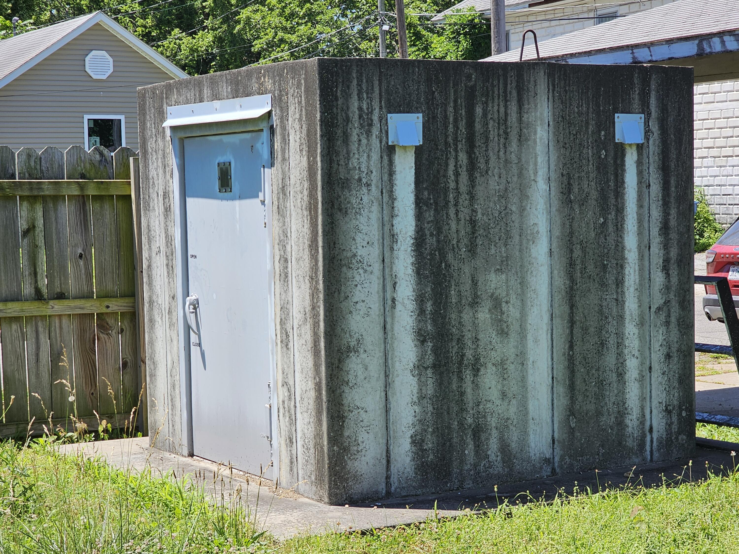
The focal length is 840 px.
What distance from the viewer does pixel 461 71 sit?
15.9ft

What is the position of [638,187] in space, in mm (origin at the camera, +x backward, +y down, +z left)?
(-5434, -577, -1735)

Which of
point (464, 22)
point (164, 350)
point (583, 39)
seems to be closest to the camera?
point (164, 350)

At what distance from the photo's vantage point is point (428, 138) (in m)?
4.80

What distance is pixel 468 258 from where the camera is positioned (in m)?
4.97

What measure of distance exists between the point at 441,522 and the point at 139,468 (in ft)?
7.25

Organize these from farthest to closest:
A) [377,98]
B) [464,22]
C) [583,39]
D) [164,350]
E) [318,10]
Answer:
[318,10]
[464,22]
[583,39]
[164,350]
[377,98]

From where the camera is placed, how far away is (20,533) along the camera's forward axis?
12.9 feet

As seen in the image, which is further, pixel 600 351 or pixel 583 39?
pixel 583 39

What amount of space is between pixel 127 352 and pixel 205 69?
130ft

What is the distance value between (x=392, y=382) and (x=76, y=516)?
5.90ft

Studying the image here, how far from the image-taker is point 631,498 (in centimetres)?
470

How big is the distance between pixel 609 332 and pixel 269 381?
2.17 metres

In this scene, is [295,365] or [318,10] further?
[318,10]

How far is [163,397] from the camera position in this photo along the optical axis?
6094 mm

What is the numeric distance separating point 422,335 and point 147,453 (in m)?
2.35

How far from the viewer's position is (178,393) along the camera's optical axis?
5.93 metres

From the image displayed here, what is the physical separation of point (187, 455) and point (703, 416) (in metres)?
3.74

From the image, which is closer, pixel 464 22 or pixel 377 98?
pixel 377 98

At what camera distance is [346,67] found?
15.0ft

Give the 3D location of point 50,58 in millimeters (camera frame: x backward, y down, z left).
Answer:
(-23172, -6003, 8766)

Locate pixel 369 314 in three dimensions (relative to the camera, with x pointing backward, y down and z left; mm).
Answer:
(-4730, 211, 2)

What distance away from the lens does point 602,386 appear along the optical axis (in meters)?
5.36
